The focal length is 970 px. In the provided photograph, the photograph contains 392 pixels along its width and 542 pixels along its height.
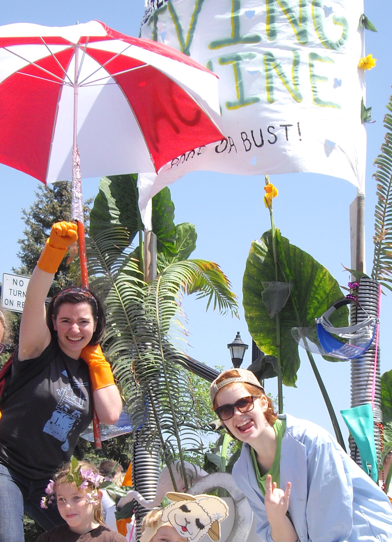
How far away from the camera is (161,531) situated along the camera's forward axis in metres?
4.41

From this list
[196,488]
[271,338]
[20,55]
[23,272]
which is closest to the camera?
[20,55]

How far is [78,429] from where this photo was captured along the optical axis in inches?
188

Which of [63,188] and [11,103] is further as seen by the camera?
[63,188]

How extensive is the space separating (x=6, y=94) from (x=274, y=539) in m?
3.85

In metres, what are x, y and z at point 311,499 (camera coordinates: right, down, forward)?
(0.49, 0.96, 4.07)

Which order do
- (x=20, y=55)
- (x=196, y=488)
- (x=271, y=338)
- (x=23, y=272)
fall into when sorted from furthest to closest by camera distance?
(x=23, y=272)
(x=271, y=338)
(x=196, y=488)
(x=20, y=55)

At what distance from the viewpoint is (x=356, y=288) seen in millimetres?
9710

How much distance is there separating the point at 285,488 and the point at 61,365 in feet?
4.24

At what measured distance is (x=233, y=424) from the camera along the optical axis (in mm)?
4110

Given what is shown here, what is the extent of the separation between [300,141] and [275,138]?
220mm

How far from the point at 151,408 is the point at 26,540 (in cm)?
1915

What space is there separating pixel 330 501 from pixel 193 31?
6.10 m

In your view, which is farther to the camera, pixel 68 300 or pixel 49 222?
pixel 49 222

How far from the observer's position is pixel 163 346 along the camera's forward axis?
9.81 m

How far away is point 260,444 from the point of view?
412 cm

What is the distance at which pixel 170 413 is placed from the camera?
961 cm

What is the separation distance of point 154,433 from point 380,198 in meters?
3.35

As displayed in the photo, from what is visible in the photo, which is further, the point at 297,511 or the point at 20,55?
the point at 20,55

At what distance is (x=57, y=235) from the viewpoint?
15.0 ft

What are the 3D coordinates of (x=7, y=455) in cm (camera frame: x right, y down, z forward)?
(-91, 88, 457)

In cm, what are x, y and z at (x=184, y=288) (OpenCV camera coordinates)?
(-12, 19, 1056)

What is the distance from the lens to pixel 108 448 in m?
26.4
